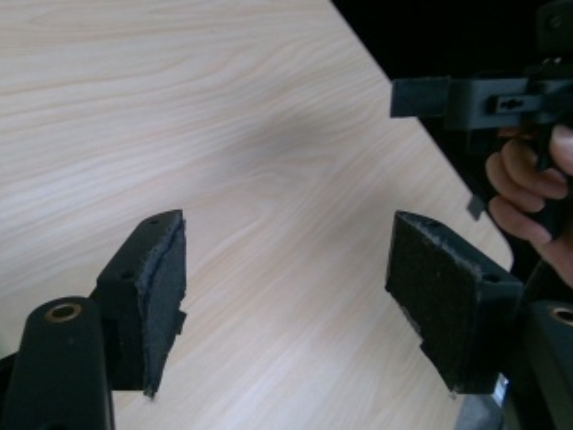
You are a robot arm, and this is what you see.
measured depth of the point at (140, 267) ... 3 inches
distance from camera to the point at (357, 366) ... 11 inches
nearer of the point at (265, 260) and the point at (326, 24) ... the point at (265, 260)
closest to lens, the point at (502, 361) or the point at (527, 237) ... the point at (502, 361)
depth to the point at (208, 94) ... 12 inches
